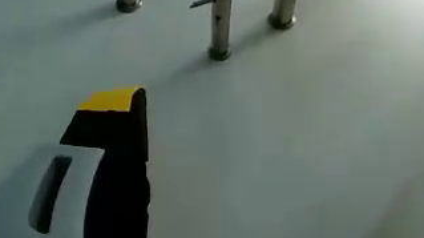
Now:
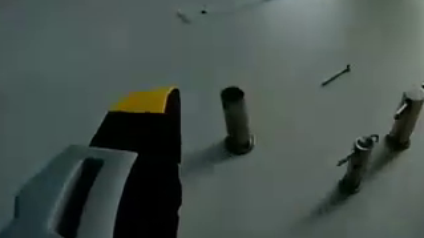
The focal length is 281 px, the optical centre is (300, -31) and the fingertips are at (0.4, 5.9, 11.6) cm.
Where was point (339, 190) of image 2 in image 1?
[209, 56]
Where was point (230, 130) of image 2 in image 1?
out of view
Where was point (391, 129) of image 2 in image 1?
[273, 8]
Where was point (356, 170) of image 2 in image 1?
[220, 26]
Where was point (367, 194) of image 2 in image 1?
[237, 62]
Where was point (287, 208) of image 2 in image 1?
[156, 64]
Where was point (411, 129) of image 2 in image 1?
[292, 6]
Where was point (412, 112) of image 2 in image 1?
out of view
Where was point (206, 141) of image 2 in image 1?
[101, 0]
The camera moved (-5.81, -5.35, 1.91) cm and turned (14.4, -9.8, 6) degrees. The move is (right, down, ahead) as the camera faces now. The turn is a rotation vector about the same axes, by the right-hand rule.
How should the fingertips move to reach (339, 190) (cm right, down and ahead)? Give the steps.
In image 1: (209, 56)
Lens distortion: too large to triangulate
Estimated depth ≈ 17.1 cm
Right of the camera ≈ 3.1 cm
Down from the camera ≈ 17.7 cm
Offset = (right, down, depth) - fingertips = (3.1, 17.7, 17.1) - (0.4, 5.9, 11.6) = (2.7, 11.8, 5.5) cm
Between the fingers? no
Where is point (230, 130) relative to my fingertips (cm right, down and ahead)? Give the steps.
In image 1: out of view, so can't triangulate
Estimated depth ≈ 20.0 cm
Right of the camera ≈ -5.8 cm
Down from the camera ≈ 13.4 cm
Offset = (right, down, depth) - fingertips = (-5.8, 13.4, 20.0) - (0.4, 5.9, 11.6) = (-6.2, 7.5, 8.4) cm
Between the fingers? no
